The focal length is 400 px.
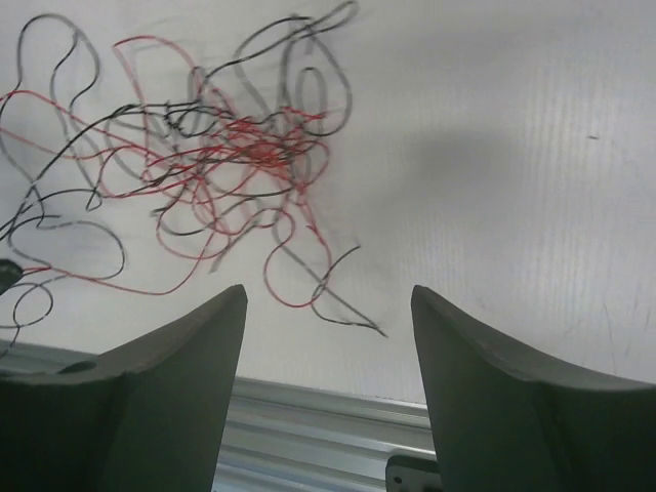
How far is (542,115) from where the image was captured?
0.731ft

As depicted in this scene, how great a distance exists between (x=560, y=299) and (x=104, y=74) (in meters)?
0.36

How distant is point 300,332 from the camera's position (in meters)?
0.31

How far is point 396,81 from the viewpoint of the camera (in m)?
0.24

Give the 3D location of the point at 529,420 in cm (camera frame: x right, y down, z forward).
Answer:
(3.1, 2.8, 6.3)

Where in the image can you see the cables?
(227, 154)

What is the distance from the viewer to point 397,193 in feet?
0.85

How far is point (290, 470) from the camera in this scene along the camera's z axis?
360 millimetres

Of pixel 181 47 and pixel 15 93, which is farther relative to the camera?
pixel 15 93

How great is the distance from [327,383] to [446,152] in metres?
0.20

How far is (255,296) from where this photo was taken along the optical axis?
31.8 cm

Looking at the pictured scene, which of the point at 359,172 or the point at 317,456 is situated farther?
the point at 317,456

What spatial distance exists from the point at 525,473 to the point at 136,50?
1.101 feet

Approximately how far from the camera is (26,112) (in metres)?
0.34

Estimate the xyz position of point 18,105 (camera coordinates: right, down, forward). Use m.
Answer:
(-0.267, -0.119, 0.342)

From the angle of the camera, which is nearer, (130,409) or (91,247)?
(130,409)

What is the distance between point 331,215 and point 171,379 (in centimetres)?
20.5

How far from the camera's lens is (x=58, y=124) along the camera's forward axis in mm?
334
